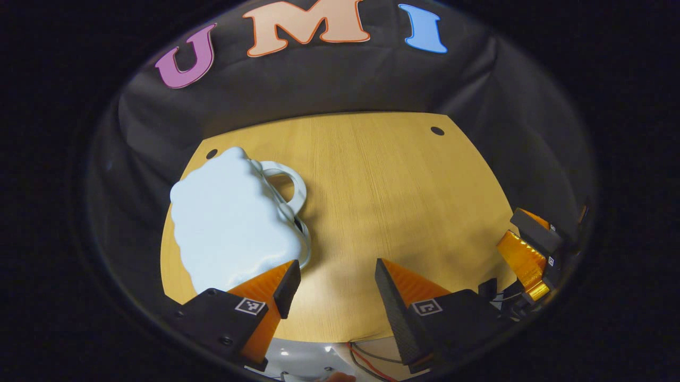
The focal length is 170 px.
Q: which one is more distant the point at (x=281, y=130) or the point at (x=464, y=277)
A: The point at (x=281, y=130) is more distant.
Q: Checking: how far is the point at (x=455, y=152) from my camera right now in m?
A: It's roughly 0.551 m from the lens.
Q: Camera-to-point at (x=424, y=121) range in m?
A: Depth: 0.654 m.
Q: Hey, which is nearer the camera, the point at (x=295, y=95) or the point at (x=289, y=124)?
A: The point at (x=295, y=95) is closest.
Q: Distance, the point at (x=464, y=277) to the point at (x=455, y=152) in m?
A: 0.525 m
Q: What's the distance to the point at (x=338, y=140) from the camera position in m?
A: Maybe 0.580 m.
